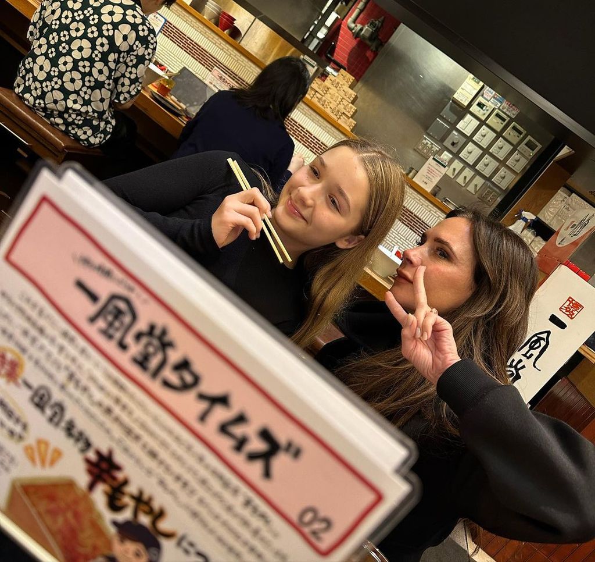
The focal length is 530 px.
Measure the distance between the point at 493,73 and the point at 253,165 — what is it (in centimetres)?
166

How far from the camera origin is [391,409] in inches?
66.1

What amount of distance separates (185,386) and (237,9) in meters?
5.59

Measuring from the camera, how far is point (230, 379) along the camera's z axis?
475mm

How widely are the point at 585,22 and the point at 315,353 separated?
2445mm

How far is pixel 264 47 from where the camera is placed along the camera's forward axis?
5.09 meters

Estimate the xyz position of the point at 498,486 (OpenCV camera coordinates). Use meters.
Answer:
(0.45, 0.46, 1.19)

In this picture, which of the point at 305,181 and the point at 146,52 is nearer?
the point at 305,181

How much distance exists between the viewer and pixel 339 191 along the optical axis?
1.71 m

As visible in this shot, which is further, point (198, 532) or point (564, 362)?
point (564, 362)

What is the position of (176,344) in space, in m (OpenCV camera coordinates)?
(-0.11, 0.06, 0.49)

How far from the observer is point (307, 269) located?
6.57ft

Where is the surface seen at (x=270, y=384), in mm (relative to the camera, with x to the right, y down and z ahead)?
(-23, 89, 459)

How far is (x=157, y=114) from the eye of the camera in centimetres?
410

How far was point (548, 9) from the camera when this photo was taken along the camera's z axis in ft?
10.1

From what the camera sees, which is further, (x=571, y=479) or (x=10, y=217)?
(x=571, y=479)

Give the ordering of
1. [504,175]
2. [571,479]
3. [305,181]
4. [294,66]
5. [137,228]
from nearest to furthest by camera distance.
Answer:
1. [137,228]
2. [571,479]
3. [305,181]
4. [294,66]
5. [504,175]

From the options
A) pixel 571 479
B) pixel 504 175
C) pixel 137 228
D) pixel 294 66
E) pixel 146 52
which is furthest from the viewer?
pixel 504 175

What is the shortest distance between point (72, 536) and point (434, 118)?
5.97 metres

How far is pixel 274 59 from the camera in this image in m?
5.02

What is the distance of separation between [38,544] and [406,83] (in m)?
6.06

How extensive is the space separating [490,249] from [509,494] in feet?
3.10

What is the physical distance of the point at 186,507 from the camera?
503 mm
